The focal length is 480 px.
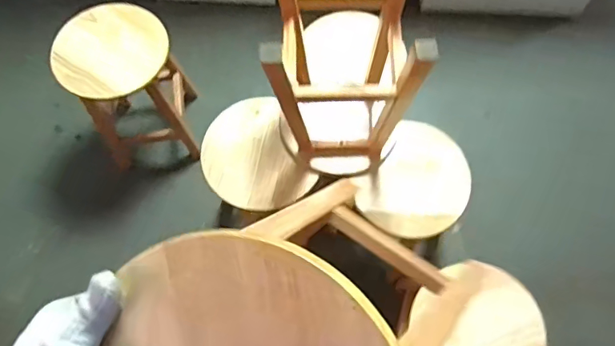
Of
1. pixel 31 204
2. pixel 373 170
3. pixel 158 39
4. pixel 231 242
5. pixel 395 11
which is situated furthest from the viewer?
pixel 31 204

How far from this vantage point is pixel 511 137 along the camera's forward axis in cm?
172.1

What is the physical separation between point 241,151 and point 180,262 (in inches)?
28.83

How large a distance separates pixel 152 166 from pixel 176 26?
0.676 metres

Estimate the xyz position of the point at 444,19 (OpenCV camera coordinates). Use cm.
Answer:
(54.0, -60.1, 183.3)

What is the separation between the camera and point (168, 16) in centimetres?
187.3

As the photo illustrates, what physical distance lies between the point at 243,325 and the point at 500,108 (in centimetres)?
161.5

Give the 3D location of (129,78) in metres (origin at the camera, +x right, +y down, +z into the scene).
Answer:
(-0.439, -0.236, 1.217)

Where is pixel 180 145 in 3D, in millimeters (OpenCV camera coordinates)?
(-396, -88, 1538)

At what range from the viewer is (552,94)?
1672 millimetres

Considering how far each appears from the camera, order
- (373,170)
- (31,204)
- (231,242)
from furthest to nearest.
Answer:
1. (31,204)
2. (373,170)
3. (231,242)

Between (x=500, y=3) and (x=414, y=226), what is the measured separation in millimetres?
1163

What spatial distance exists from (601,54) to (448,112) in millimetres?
550

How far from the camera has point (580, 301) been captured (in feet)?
5.113

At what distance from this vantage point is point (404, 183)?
1.101 metres

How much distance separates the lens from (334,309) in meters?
0.326

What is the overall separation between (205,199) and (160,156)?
0.191 meters

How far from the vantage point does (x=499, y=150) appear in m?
1.739

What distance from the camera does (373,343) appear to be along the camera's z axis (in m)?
0.314

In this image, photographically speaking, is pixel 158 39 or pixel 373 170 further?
pixel 158 39

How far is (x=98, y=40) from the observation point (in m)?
1.226

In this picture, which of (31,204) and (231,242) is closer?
(231,242)

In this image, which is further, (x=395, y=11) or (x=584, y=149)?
(x=584, y=149)
